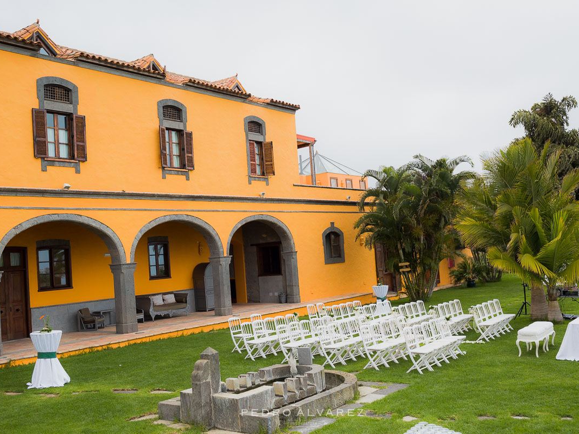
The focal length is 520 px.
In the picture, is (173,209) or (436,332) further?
(173,209)

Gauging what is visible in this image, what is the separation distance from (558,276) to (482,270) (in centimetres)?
1408

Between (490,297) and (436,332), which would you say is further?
(490,297)

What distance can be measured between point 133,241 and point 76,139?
2997 mm

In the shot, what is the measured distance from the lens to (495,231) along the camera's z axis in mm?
12491

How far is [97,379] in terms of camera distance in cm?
933

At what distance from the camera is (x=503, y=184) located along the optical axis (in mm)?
12455

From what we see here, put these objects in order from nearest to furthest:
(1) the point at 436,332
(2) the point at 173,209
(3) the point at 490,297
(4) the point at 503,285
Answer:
(1) the point at 436,332, (2) the point at 173,209, (3) the point at 490,297, (4) the point at 503,285

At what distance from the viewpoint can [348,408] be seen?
660 cm

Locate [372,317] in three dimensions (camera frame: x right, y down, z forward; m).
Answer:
(2.08, 2.50, 12.86)

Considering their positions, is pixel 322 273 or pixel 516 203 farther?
pixel 322 273

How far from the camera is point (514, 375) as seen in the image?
762 centimetres

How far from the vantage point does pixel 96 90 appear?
1401 centimetres

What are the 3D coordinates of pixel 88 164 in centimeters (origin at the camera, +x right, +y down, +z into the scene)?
(-525, -137, 1360)

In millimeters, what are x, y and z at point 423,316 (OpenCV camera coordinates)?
(3162, 2348, 12094)

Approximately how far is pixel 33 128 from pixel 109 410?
26.8 ft

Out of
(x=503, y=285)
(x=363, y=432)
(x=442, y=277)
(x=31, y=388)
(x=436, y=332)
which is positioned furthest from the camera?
(x=442, y=277)

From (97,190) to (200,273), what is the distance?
5661 mm

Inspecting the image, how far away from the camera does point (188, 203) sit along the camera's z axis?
15.6 m

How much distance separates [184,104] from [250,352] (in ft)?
28.7

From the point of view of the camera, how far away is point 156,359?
10.8m

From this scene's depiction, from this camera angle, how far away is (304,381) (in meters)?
7.11

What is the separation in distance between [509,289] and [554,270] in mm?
10331
